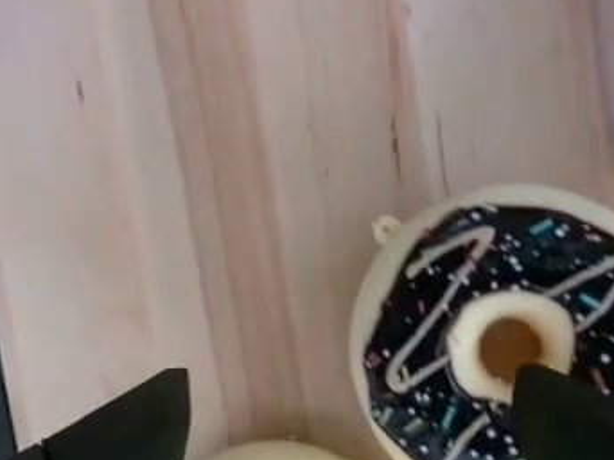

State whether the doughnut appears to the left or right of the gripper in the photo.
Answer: right
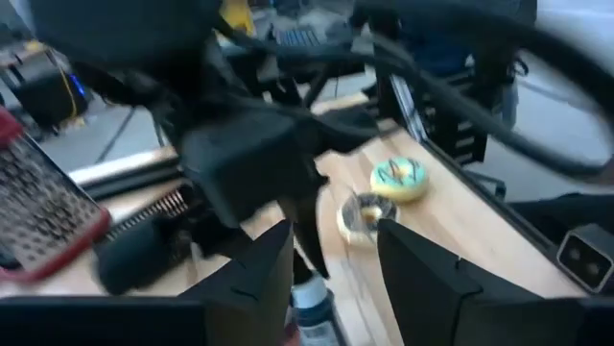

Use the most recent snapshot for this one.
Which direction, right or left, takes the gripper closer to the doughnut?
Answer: right
